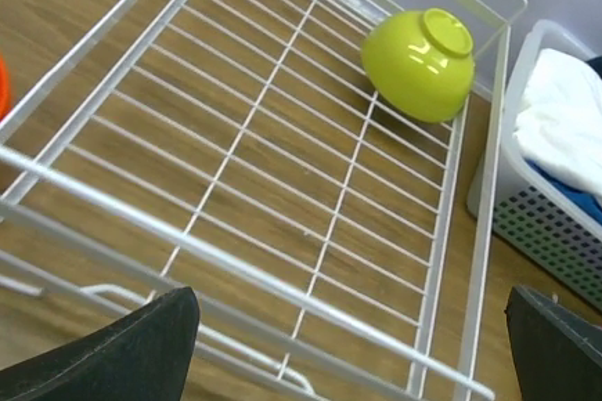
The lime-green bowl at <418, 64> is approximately 97 millimetres in width.
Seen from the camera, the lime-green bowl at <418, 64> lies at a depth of 457 millimetres.
